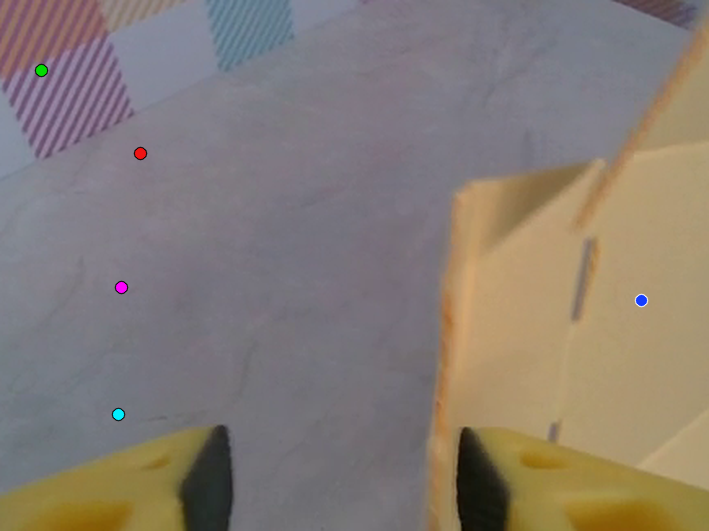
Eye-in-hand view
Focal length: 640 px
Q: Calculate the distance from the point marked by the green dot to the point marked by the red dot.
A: Approximately 93 mm
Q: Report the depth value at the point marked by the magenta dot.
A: Approximately 415 mm
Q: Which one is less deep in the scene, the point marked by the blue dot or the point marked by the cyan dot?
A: The point marked by the blue dot
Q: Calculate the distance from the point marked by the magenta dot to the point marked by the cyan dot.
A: Approximately 91 mm
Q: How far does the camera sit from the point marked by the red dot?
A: Approximately 498 mm
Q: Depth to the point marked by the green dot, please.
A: Approximately 452 mm
